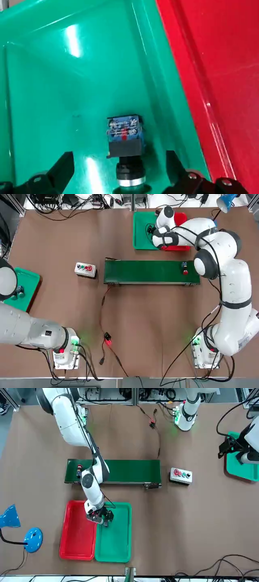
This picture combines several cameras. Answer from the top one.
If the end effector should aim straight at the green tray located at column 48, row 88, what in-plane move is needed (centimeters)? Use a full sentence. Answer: For a straight-on approach to the green tray located at column 48, row 88, shift the end effector 10.6 centimeters left and 5.9 centimeters up.
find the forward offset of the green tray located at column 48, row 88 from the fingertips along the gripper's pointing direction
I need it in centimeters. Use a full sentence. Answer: The axial distance from the jaws to the green tray located at column 48, row 88 is 7.0 centimeters.
